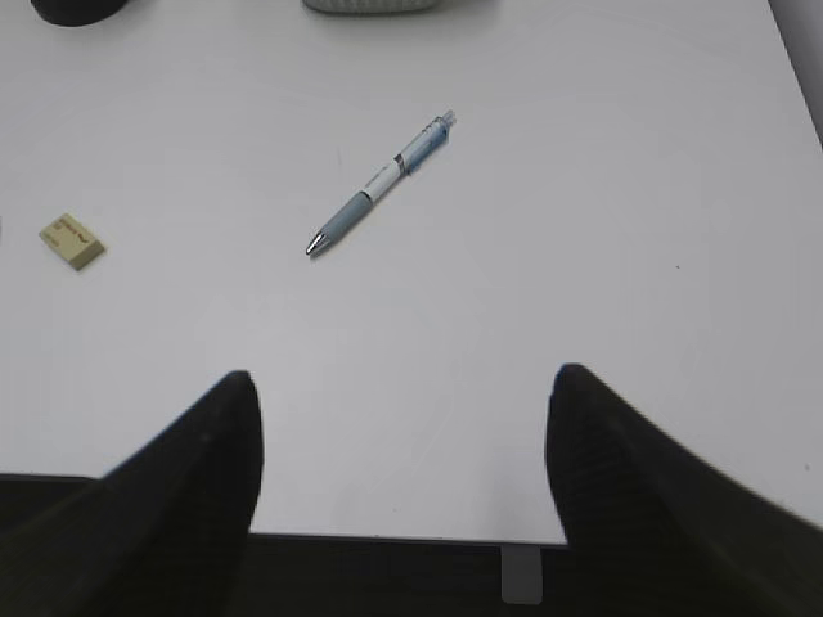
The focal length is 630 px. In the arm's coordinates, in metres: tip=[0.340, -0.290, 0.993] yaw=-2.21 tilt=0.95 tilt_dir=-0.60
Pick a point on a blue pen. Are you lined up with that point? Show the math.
Blue pen: at (382, 181)
Going straight down, the gripper lands at: (424, 558)
Offset right in the image ~ -0.021 m
Offset up in the image ~ 0.216 m
Image right, in the arm's axes = (cos(yaw), sin(yaw)) = (cos(-2.21), sin(-2.21)) = (-0.597, -0.803)
Image up, in the arm's axes = (-sin(yaw), cos(yaw)) = (0.803, -0.597)
Move = offset right * image right + offset up * image up = -0.021 * (-0.597, -0.803) + 0.216 * (0.803, -0.597) = (0.186, -0.112) m
Goal = tip + move = (0.340, -0.290) + (0.186, -0.112) = (0.526, -0.402) m
Length of the move = sqrt(0.186**2 + (-0.112)**2) = 0.217 m
Lined up (within 0.02 m)? 0.217 >= 0.02, so no
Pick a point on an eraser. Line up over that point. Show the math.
Eraser: at (72, 239)
Going straight down, the gripper lands at: (424, 558)
Offset right in the image ~ -0.204 m
Offset up in the image ~ 0.175 m
Image right, in the arm's axes = (cos(yaw), sin(yaw)) = (cos(-2.21), sin(-2.21)) = (-0.597, -0.803)
Image up, in the arm's axes = (-sin(yaw), cos(yaw)) = (0.803, -0.597)
Move = offset right * image right + offset up * image up = -0.204 * (-0.597, -0.803) + 0.175 * (0.803, -0.597) = (0.262, 0.059) m
Goal = tip + move = (0.340, -0.290) + (0.262, 0.059) = (0.602, -0.231) m
Length of the move = sqrt(0.262**2 + 0.059**2) = 0.269 m
Lined up already (within 0.02 m)? 0.269 >= 0.02, so no
